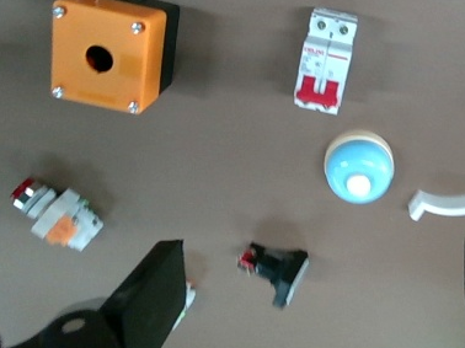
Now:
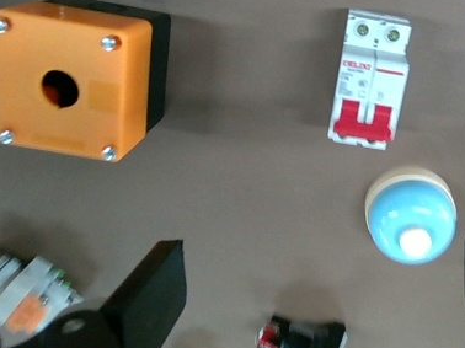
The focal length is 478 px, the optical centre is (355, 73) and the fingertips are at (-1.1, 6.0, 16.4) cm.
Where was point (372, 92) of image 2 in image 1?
[325, 71]
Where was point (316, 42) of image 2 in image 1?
[289, 31]
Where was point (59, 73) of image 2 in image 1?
[99, 47]
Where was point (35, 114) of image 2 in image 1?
[80, 77]
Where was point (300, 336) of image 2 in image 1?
[272, 258]
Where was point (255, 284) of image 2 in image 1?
[238, 218]
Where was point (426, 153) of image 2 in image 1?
[372, 119]
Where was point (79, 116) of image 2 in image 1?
[112, 79]
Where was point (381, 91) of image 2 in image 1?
[331, 70]
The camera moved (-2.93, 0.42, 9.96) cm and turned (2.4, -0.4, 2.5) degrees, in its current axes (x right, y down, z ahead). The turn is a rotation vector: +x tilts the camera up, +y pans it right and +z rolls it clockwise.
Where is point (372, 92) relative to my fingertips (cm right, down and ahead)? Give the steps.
Match in image 1: (325, 71)
Lens distortion: small
Corrected for the turn = (325, 71) rotated by (-2.4, 0.4, -2.5) degrees = (329, 92)
Shift in x = 329 - 372 = -43 px
Pixels from centre = 329 - 355 = -26 px
Depth = (focal length * move right - pixels from centre * move ahead) / shift = (478 * (-2.93) - (-26) * 9.96) / (-43) = (-1400.54 - (-258.96)) / (-43) = -1141.58 / (-43) = 26.5 cm
Right of the camera = (x - centre x) * depth / focal length = (372 - 355) * 26.5 / 478 = 0.9 cm
Down from the camera = (y - centre y) * depth / focal length = (92 - 73) * 26.5 / 478 = 1.1 cm
Offset = (right, down, depth) - fingertips = (0.9, 1.1, 26.5) - (-1.1, 6.0, 16.4) = (2.0, -4.9, 10.1) cm
If I closed now, would that point be between the fingertips? no
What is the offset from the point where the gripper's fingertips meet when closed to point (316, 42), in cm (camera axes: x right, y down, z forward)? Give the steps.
Match in image 1: (289, 31)
Lens distortion: small
Corrected for the turn = (289, 31) rotated by (-2.4, 0.4, -2.5) degrees = (291, 54)
Shift in x = 291 - 316 = -25 px
Pixels from centre = 291 - 355 = -64 px
Depth = (focal length * move right - pixels from centre * move ahead) / shift = (478 * (-2.93) - (-64) * 9.96) / (-25) = (-1400.54 - (-637.44)) / (-25) = -763.1 / (-25) = 30.5 cm
Right of the camera = (x - centre x) * depth / focal length = (316 - 355) * 30.5 / 478 = -2.5 cm
Down from the camera = (y - centre y) * depth / focal length = (42 - 73) * 30.5 / 478 = -2.0 cm
Offset = (right, down, depth) - fingertips = (-2.5, -2.0, 30.5) - (-1.1, 6.0, 16.4) = (-1.4, -8.0, 14.1) cm
If I closed now, would that point be between the fingertips? no
